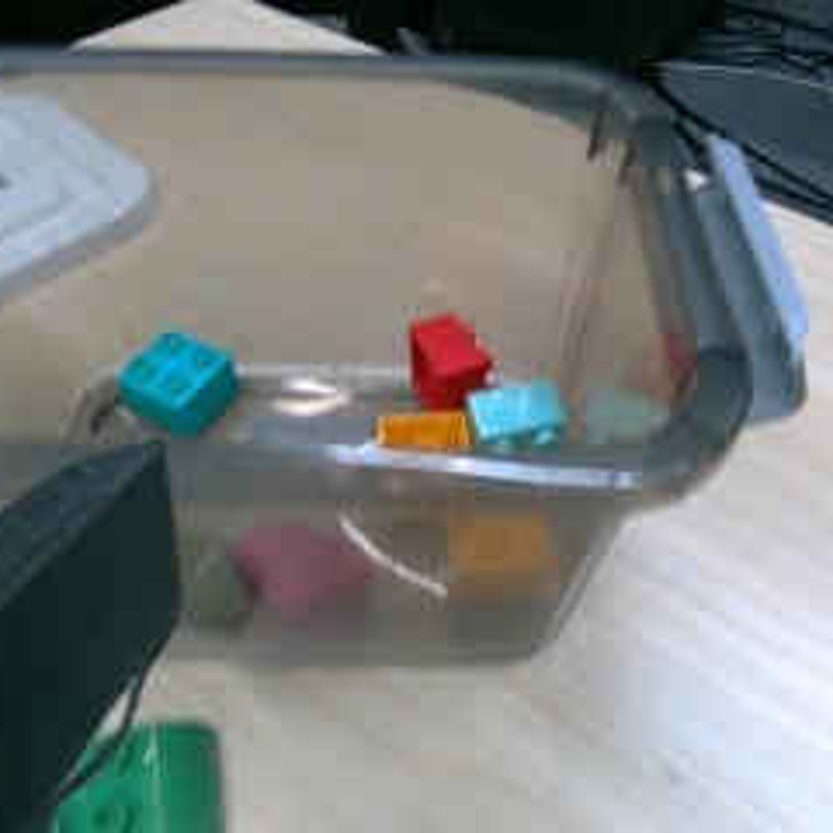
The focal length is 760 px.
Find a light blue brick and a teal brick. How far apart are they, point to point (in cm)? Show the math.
Light blue brick: at (515, 414), depth ≈ 26.7 cm
Teal brick: at (175, 380), depth ≈ 28.7 cm
Difference in the image plane ≈ 12.8 cm
Depth difference = 28.7 − 26.7 = 2.0 cm
Straight-line distance = √(difference in the image plane² + depth difference²) = √(12.8² + 2.0²) = 13.0 cm
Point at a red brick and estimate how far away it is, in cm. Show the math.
Pixel: (449, 359)
Opposite edges: (451, 314), (451, 407)
Size in the image = 407 − 314 = 93 px
Physical size ≈ 3.7 cm
Depth = focal length × physical size / size in the image = 760 × 3.7 / 93 = 30.2 cm
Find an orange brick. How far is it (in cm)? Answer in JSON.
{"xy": [425, 428], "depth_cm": 27.3}
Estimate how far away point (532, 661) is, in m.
0.246
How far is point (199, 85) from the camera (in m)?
0.242
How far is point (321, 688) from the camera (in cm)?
23.9
